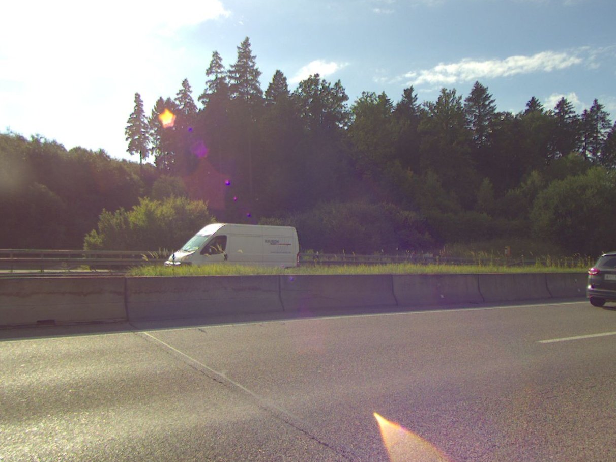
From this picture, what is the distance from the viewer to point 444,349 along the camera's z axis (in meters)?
7.57

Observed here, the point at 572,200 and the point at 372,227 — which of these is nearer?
the point at 372,227

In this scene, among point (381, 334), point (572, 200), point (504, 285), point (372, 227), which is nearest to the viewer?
point (381, 334)

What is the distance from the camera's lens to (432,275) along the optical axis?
47.7 ft

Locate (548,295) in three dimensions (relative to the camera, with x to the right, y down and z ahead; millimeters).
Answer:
(7962, 2086, 17245)

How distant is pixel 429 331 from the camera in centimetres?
918

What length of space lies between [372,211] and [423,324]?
52.4 m

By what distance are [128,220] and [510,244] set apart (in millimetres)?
41727

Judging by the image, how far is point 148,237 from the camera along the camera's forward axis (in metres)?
31.6

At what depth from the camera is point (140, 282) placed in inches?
382

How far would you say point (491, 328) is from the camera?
384 inches

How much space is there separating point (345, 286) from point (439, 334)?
3.80 m

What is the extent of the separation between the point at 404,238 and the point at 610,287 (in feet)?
144

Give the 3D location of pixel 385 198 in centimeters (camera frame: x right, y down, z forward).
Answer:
(1129, -449, 7460)

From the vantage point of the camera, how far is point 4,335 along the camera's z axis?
7621mm

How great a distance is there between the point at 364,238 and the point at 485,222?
20726mm

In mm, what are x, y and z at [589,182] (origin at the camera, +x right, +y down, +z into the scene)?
(33481, -5468, 62764)

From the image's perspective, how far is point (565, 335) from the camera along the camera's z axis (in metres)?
9.27

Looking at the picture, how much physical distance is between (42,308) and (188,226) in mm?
26466

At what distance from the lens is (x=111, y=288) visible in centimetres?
937

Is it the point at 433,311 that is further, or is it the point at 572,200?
the point at 572,200

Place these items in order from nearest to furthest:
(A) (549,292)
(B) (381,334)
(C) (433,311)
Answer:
(B) (381,334) < (C) (433,311) < (A) (549,292)

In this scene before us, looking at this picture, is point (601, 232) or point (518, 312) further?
point (601, 232)
